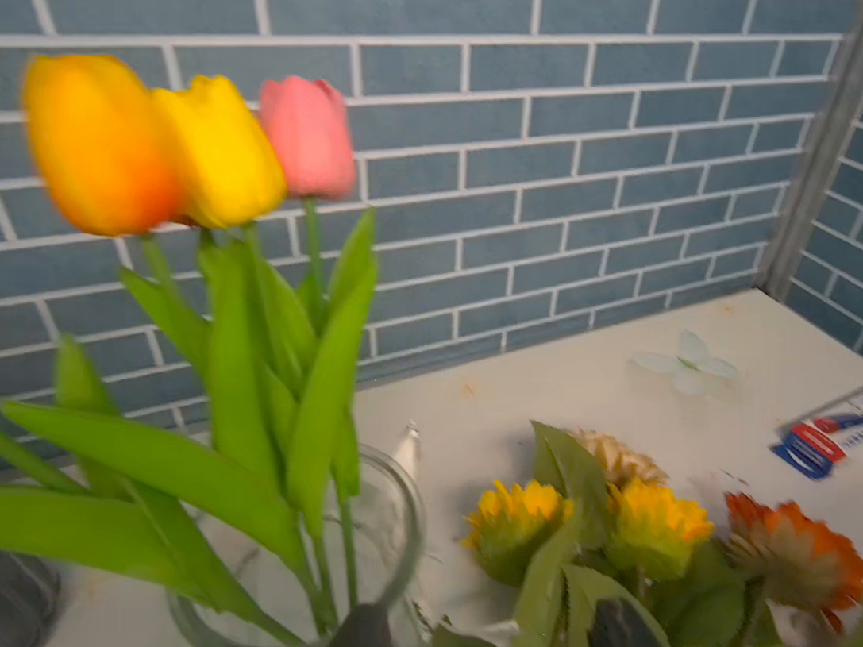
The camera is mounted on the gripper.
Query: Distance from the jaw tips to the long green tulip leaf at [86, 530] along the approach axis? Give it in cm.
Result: Around 5.1 cm to go.
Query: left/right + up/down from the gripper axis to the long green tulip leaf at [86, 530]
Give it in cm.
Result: The sideways and vertical offset from the gripper's axis to the long green tulip leaf at [86, 530] is 12.1 cm to the left and 4.1 cm down.
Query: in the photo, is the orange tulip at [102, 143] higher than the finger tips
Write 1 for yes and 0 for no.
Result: 1.
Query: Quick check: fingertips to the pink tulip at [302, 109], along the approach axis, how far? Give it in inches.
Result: 5.3 in.
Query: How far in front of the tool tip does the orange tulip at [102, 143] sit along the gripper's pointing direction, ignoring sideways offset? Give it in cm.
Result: It's 8.0 cm.
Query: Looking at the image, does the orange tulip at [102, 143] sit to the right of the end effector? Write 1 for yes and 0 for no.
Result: 0
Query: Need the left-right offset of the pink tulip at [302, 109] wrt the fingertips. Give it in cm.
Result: Best guess: 6.7 cm to the left.
